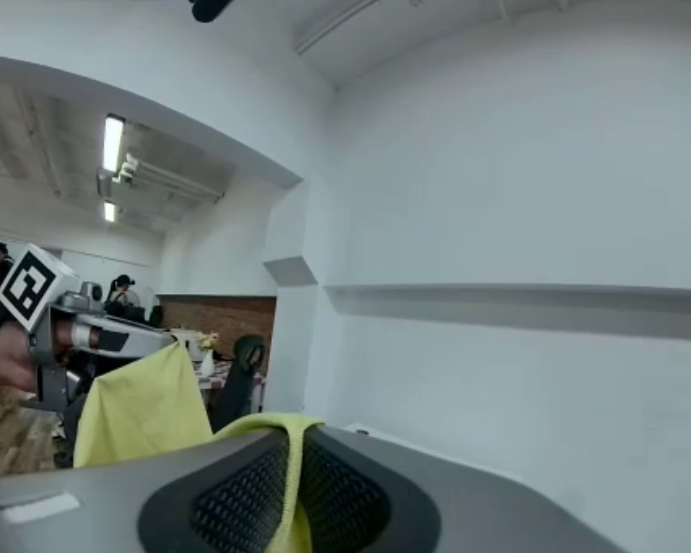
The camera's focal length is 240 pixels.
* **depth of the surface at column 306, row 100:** 160.7 centimetres
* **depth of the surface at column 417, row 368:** 115.4 centimetres
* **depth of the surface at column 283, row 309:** 160.9 centimetres
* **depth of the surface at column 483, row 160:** 103.0 centimetres
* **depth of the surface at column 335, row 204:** 156.1 centimetres
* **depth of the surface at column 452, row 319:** 111.3 centimetres
